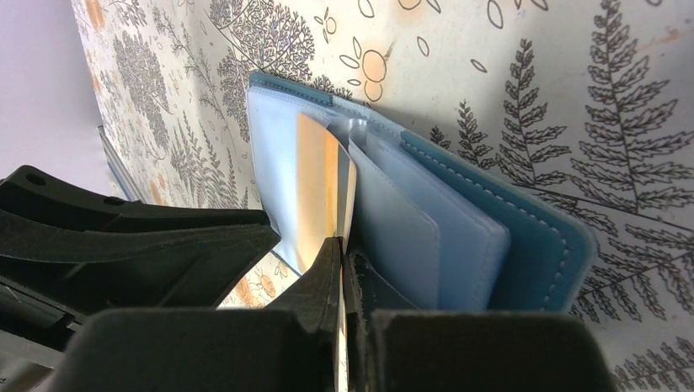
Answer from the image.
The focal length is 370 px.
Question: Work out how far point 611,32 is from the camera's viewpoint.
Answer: Approx. 7.0 cm.

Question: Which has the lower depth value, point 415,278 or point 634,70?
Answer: Point 634,70.

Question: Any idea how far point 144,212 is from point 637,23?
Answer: Approx. 19.9 cm.

